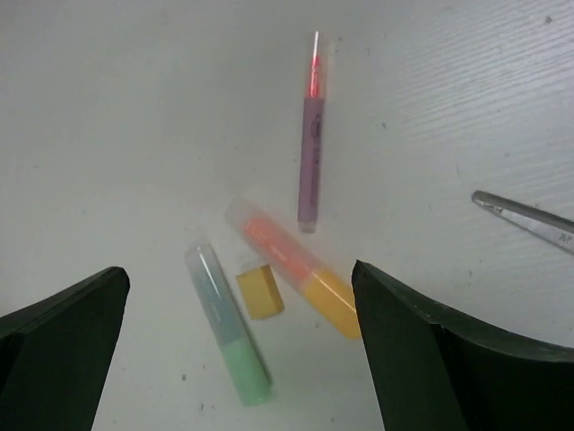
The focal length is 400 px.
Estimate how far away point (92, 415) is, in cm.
11.7
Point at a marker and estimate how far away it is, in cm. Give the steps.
Position in the image: (315, 90)
Edges: (306, 231), (317, 31)
Size in the image = √((317 - 306)² + (231 - 31)²) = 200 px
True size ≈ 12.4 cm
Depth = focal length × true size / size in the image = 400 × 12.4 / 200 = 24.8 cm
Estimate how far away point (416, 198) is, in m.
0.224
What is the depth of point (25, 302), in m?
0.419
